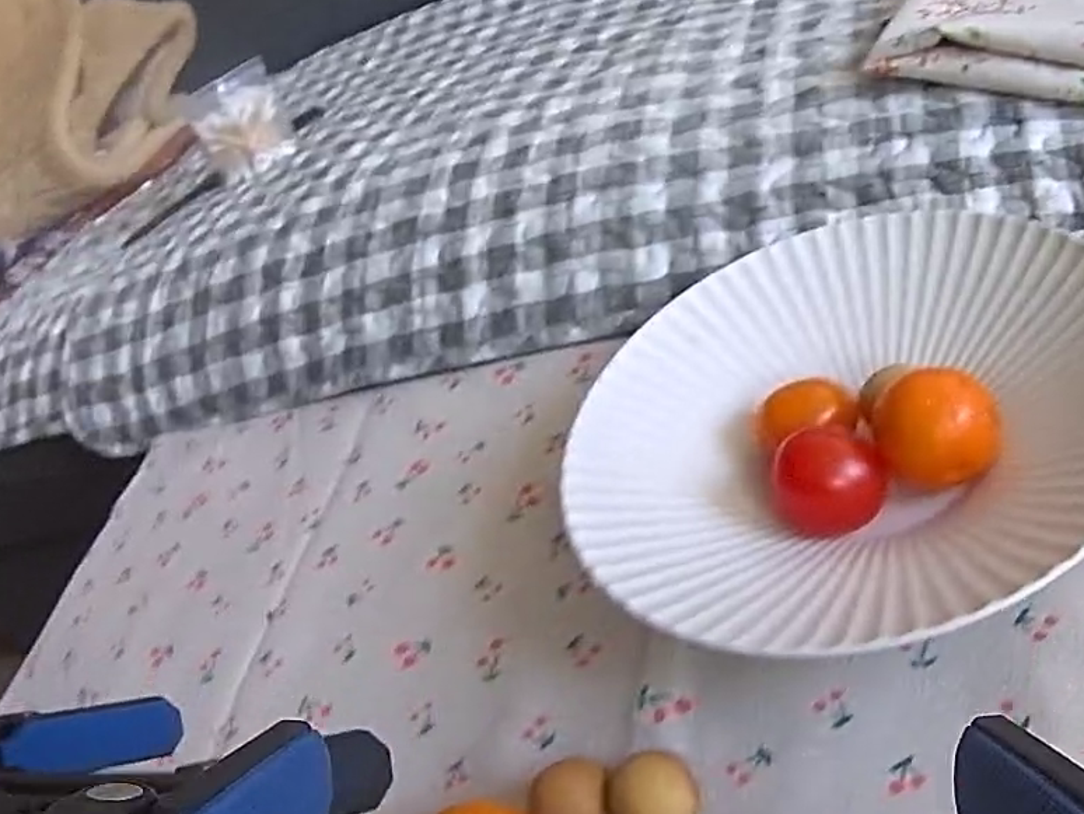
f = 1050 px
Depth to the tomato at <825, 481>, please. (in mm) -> 342 millimetres.
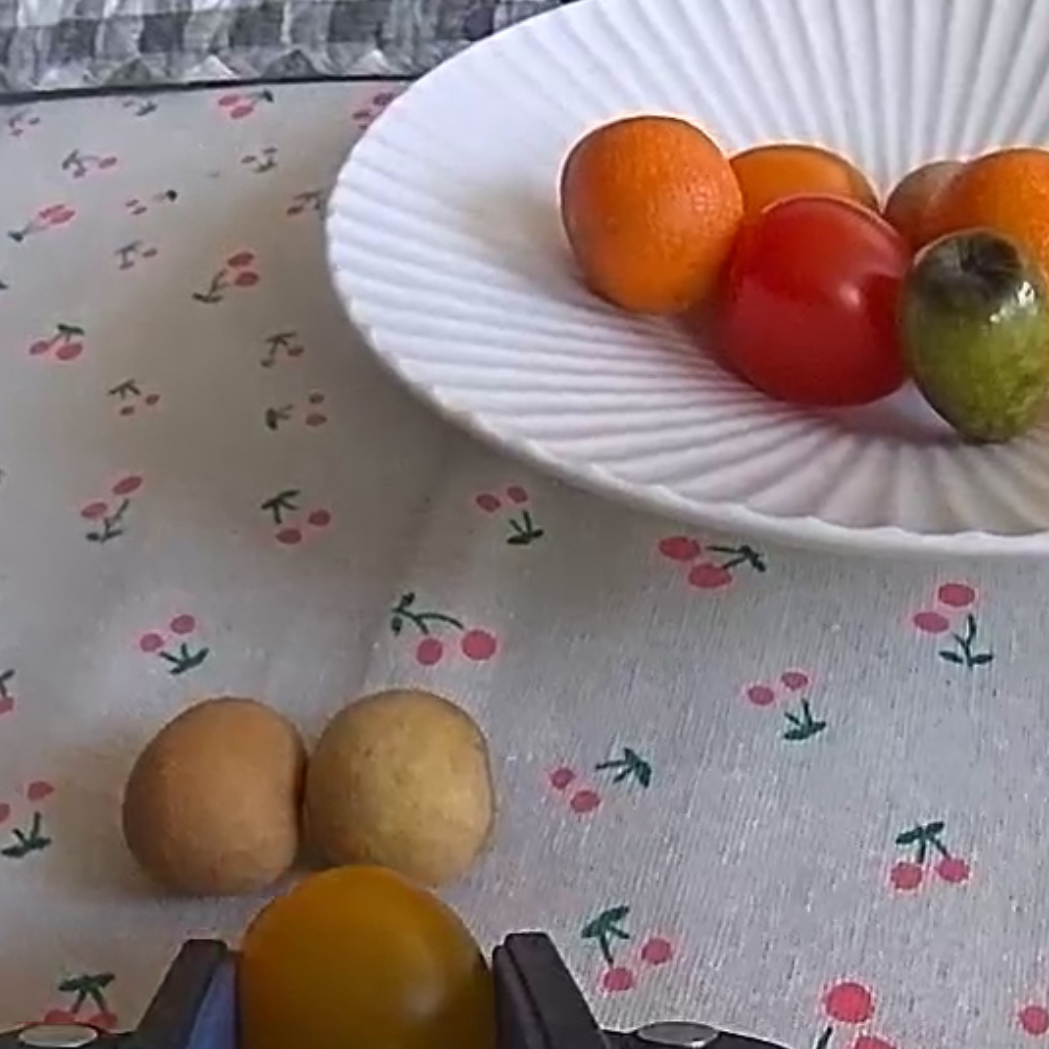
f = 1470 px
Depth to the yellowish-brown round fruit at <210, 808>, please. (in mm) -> 201 millimetres.
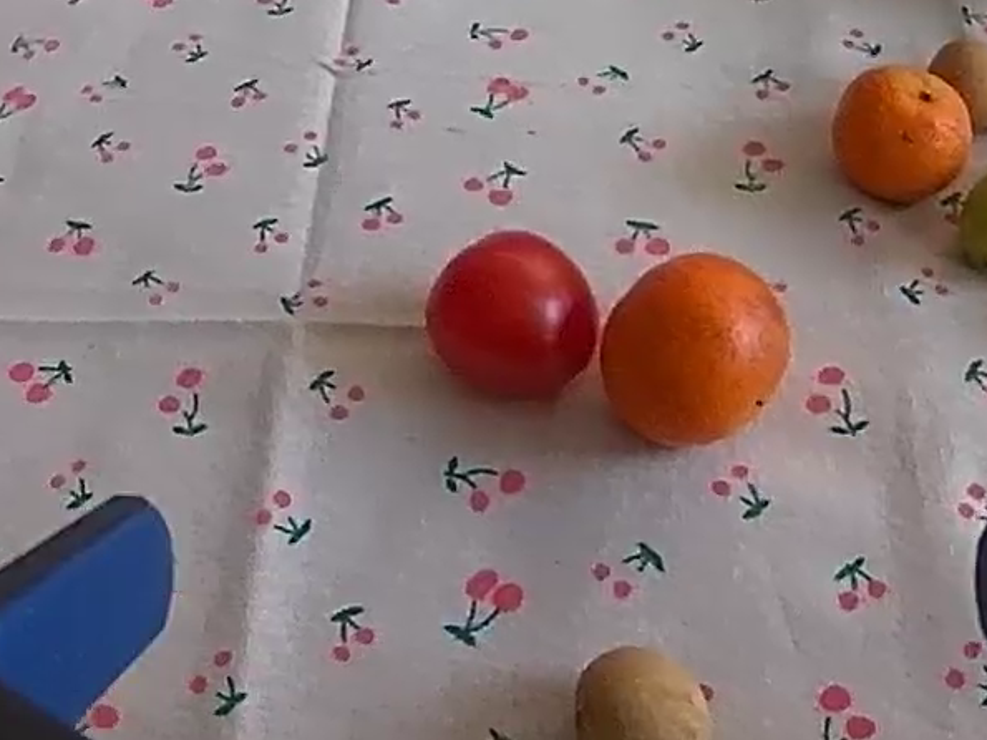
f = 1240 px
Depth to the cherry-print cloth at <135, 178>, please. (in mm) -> 342 millimetres.
